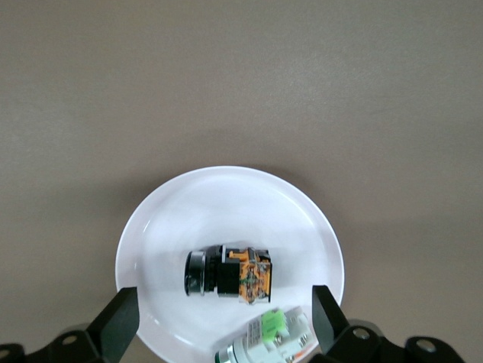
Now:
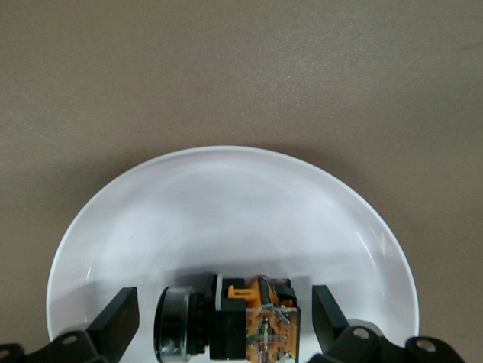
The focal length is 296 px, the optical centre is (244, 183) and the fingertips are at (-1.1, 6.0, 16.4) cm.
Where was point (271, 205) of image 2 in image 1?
[257, 202]
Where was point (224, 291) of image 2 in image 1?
[227, 254]
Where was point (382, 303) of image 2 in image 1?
[326, 266]
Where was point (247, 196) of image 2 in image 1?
[242, 196]
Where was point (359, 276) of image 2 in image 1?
[311, 248]
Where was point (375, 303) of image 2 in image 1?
[321, 265]
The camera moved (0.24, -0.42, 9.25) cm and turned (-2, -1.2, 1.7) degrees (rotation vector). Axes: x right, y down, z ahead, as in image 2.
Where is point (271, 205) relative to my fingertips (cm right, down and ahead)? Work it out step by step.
In image 1: (257, 202)
Lens distortion: small
With the camera's turn undone = (257, 202) rotated by (2, 1.2, -1.7) degrees = (264, 191)
Parallax in y = 191 - 205 = -14 px
Pixels from centre = 191 - 183 = 8 px
Depth = (focal length · move down - pixels from centre · move ahead) / parallax = (296 · (-0.42) - 8 · 9.25) / (-14) = (-124.32 - 74) / (-14) = -198.32 / (-14) = 14.2 cm
Right of the camera = (x - centre x) · depth / focal length = (271 - 244) · 14.2 / 296 = 1.3 cm
Down from the camera = (y - centre y) · depth / focal length = (205 - 183) · 14.2 / 296 = 1.1 cm
Offset = (right, down, depth) - fingertips = (1.3, 1.1, 14.2) - (-1.1, 6.0, 16.4) = (2.4, -4.9, -2.2) cm
Between the fingers? no
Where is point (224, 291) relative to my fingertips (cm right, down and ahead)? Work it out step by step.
In image 1: (227, 254)
Lens distortion: small
With the camera's turn undone = (227, 254) rotated by (2, 1.2, -1.7) degrees = (235, 243)
Parallax in y = 243 - 291 = -48 px
Pixels from centre = 243 - 183 = 60 px
Depth = (focal length · move down - pixels from centre · move ahead) / parallax = (296 · (-0.42) - 60 · 9.25) / (-48) = (-124.32 - 555) / (-48) = -679.32 / (-48) = 14.2 cm
Right of the camera = (x - centre x) · depth / focal length = (224 - 244) · 14.2 / 296 = -1.0 cm
Down from the camera = (y - centre y) · depth / focal length = (291 - 183) · 14.2 / 296 = 5.2 cm
Offset = (right, down, depth) - fingertips = (-1.0, 5.2, 14.2) - (-1.1, 6.0, 16.4) = (0.1, -0.8, -2.2) cm
Between the fingers? maybe
